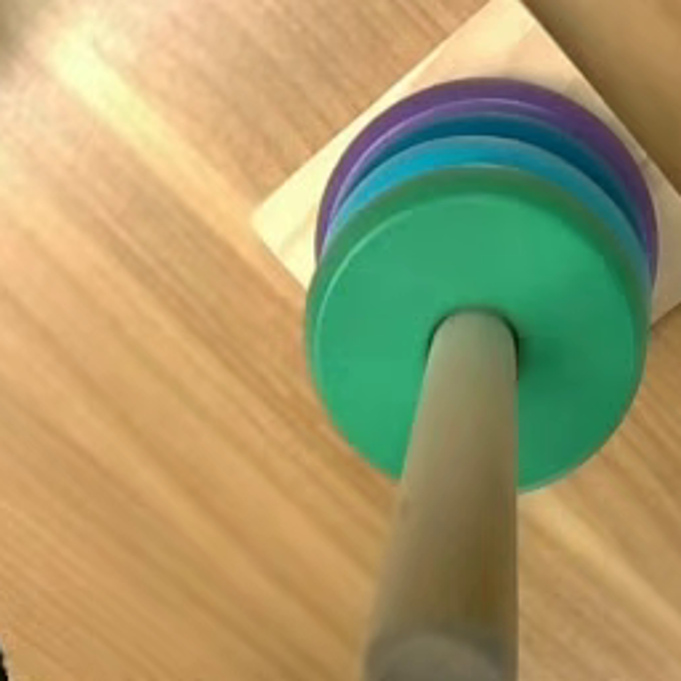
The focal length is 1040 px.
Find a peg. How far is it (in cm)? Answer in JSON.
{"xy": [445, 559], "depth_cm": 9.8}
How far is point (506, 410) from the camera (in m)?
0.139
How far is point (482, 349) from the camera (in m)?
0.157
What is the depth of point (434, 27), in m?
0.254
